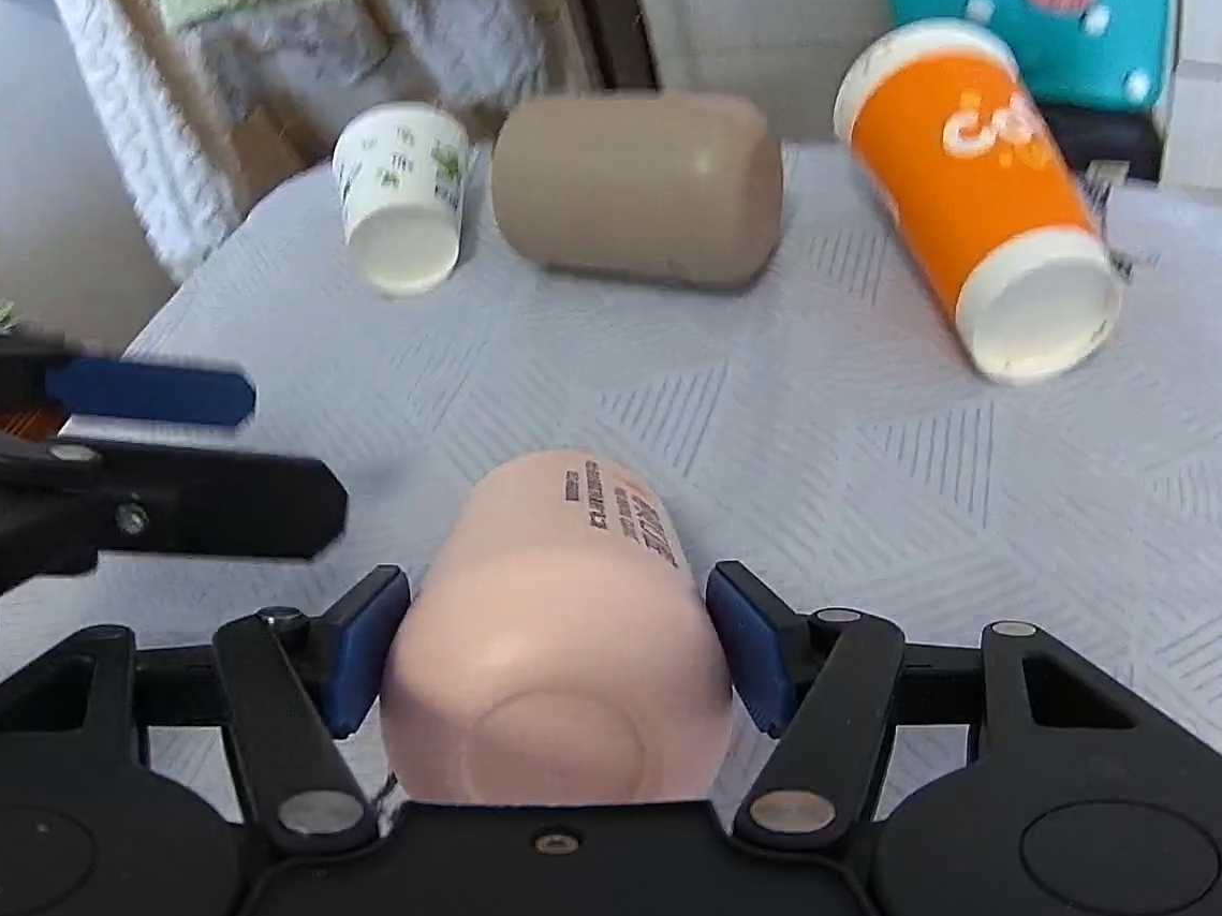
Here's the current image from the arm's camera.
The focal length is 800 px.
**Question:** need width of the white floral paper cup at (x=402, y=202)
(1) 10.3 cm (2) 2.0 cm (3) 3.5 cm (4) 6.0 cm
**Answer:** (4) 6.0 cm

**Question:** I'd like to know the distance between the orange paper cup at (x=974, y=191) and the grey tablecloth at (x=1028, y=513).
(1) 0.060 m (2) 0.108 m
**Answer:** (2) 0.108 m

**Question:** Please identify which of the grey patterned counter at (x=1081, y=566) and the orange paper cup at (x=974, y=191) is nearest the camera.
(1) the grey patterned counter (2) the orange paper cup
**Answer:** (1) the grey patterned counter

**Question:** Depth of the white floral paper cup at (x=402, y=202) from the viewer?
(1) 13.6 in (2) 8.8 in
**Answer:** (1) 13.6 in

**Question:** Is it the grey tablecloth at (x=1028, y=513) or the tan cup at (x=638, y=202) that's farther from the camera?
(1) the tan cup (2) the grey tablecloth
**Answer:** (1) the tan cup

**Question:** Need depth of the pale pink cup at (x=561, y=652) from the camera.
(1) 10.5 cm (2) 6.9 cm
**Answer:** (1) 10.5 cm

